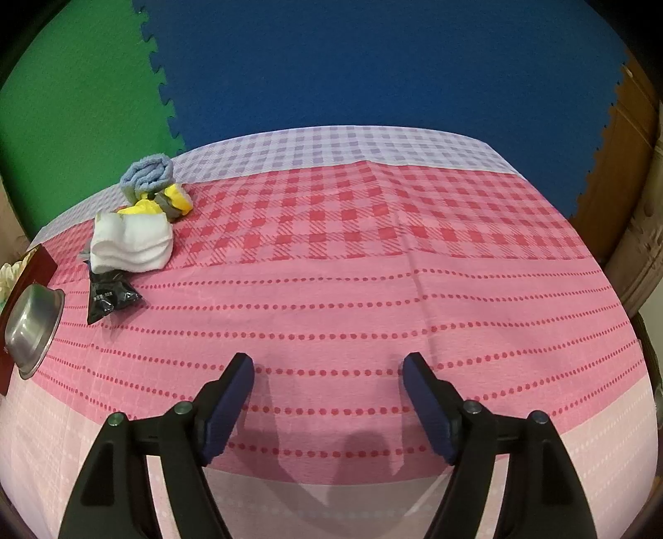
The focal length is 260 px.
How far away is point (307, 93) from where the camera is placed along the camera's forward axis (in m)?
0.342

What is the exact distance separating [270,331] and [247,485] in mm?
86

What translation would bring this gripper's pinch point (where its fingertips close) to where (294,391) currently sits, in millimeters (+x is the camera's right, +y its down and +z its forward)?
(-18, 16, -9)

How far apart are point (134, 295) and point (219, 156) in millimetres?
289

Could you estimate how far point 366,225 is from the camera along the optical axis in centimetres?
19.7

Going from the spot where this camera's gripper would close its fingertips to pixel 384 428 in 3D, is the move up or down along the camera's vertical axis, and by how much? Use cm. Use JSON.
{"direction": "down", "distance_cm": 3.0}

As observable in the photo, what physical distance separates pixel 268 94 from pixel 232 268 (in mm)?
352

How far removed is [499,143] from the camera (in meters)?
0.385

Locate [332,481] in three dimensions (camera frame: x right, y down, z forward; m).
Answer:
(0.002, 0.087, 0.090)

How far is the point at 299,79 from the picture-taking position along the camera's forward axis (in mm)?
322

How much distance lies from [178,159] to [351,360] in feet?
1.545

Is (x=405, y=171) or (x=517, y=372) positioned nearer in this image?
(x=517, y=372)

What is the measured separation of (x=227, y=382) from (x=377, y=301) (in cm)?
9.7

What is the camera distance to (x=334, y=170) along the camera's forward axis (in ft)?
0.898

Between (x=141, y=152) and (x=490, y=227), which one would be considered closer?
(x=490, y=227)

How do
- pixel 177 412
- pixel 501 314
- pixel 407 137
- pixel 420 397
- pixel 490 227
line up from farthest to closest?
1. pixel 407 137
2. pixel 490 227
3. pixel 501 314
4. pixel 420 397
5. pixel 177 412

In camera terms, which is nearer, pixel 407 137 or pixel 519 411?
pixel 519 411

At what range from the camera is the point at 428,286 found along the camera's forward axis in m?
0.154

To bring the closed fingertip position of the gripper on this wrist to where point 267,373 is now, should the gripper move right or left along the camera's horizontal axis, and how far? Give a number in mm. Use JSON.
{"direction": "left", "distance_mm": 33}

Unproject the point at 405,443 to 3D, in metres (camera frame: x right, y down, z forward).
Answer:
(0.036, 0.073, 0.099)

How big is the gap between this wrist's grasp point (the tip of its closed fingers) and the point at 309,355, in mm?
12

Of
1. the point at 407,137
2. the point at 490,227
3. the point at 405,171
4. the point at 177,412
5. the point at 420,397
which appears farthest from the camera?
the point at 407,137

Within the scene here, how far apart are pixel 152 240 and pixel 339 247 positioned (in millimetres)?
155

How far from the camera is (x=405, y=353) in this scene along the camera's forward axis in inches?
5.08

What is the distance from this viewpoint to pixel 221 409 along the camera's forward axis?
75mm

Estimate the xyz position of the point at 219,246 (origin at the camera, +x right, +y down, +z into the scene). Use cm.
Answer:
(-9.0, -3.2, 19.6)

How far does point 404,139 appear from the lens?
1.107ft
